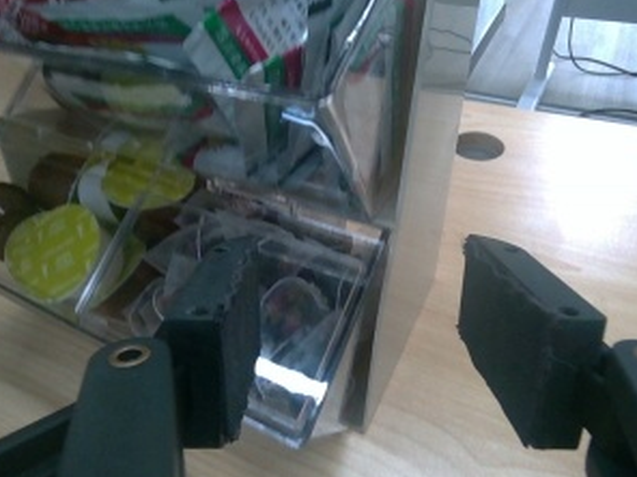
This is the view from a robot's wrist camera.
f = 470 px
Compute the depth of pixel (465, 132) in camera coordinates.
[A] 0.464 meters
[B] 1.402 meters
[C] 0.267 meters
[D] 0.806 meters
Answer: [A]
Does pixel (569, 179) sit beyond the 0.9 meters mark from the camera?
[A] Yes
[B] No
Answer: [B]
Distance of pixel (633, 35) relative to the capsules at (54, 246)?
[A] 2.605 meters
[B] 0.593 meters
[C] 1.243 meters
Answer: [A]
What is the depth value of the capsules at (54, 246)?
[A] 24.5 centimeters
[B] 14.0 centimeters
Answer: [A]
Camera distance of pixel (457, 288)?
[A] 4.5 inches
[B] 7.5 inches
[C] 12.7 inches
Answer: [C]
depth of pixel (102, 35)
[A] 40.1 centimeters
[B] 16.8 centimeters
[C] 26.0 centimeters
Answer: [B]
